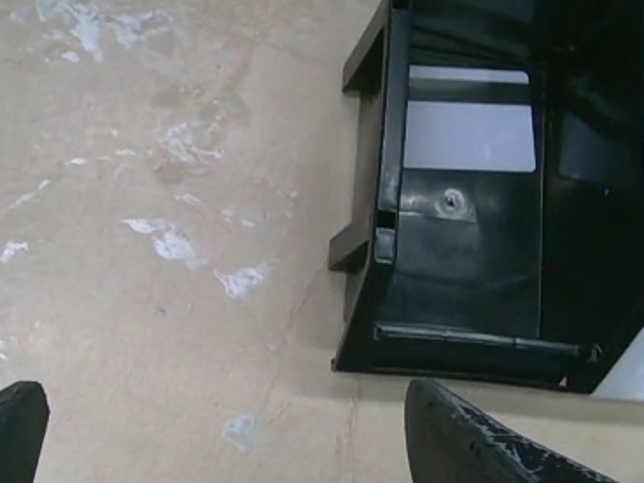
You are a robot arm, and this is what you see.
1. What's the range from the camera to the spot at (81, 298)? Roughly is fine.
The spot at (81, 298) sits about 12 in away.
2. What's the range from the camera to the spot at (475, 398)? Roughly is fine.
The spot at (475, 398) sits about 13 in away.
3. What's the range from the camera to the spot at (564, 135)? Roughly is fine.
The spot at (564, 135) sits about 14 in away.
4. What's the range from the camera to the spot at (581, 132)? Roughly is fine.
The spot at (581, 132) sits about 13 in away.
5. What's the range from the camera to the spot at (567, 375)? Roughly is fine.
The spot at (567, 375) sits about 12 in away.
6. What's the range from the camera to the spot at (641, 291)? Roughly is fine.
The spot at (641, 291) sits about 11 in away.
